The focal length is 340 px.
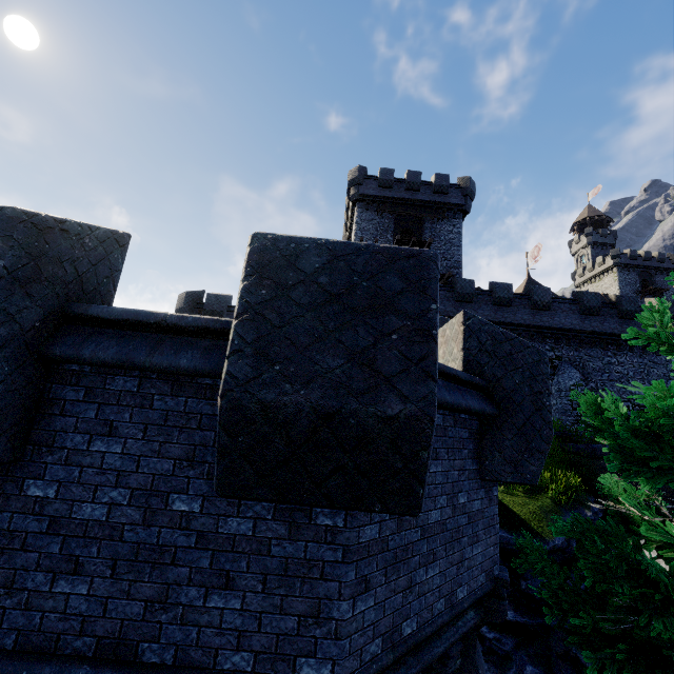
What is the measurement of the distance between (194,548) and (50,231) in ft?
8.82

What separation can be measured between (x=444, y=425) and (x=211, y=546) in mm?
2572

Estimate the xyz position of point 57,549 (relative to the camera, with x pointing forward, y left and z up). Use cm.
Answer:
(247, 205, -156)

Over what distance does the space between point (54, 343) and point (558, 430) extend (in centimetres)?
2332

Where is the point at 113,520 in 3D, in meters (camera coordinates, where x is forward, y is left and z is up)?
(2.53, 1.68, -1.38)

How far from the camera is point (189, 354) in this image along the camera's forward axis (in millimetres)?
2721

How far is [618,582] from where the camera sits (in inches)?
126

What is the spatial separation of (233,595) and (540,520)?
40.0ft

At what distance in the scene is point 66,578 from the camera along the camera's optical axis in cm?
243

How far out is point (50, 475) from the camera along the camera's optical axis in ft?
8.50

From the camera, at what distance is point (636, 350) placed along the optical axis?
86.5ft

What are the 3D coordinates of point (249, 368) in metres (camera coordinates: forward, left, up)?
(2.14, 0.56, -0.20)

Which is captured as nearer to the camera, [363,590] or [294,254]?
[294,254]

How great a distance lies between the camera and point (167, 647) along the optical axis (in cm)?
236

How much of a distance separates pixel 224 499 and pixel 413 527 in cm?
176

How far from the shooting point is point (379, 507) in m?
2.18

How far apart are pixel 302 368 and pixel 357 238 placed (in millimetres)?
29397

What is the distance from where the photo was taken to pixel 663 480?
12.7 feet

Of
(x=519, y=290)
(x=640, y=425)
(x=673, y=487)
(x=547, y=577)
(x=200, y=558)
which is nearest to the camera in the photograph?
(x=200, y=558)

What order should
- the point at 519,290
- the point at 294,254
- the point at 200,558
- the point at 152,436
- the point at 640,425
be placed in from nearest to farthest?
the point at 294,254 < the point at 200,558 < the point at 152,436 < the point at 640,425 < the point at 519,290

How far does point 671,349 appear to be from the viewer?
458cm

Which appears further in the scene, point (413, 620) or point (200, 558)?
point (413, 620)

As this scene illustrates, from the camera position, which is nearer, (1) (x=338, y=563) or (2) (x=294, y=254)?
(2) (x=294, y=254)
